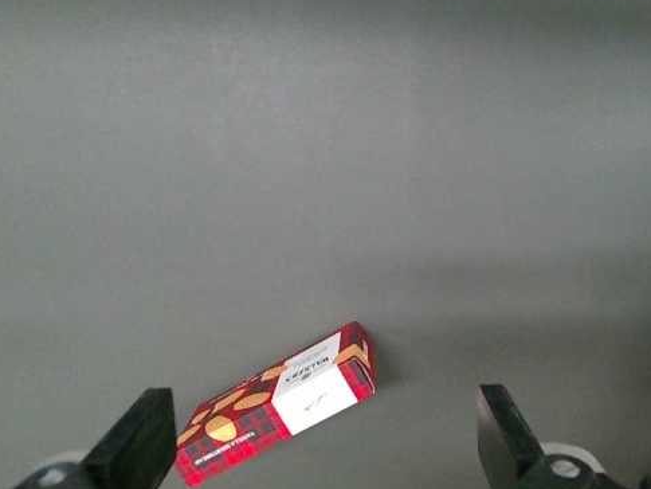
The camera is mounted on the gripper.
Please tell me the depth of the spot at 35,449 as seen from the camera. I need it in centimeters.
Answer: From the lens, the spot at 35,449 is about 65.4cm away.
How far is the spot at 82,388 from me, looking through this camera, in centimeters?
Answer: From the lens, the spot at 82,388 is about 61.8cm away.
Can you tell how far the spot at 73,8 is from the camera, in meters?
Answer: The estimated depth of the spot at 73,8 from the camera is 0.534m.
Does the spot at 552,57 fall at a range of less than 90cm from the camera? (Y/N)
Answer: Y
